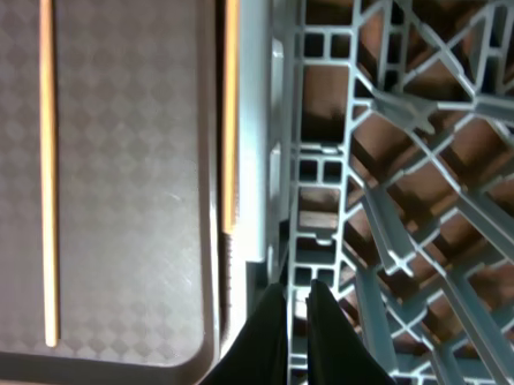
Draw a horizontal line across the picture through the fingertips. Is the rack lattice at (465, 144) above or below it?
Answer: In the picture, the rack lattice at (465, 144) is above the fingertips.
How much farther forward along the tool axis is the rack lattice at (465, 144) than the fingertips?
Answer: Roughly 12.7 cm.
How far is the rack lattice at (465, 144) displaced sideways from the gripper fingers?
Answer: From here, 9.8 cm to the right.
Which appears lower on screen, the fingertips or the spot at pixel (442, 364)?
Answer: The spot at pixel (442, 364) is lower in the photo.
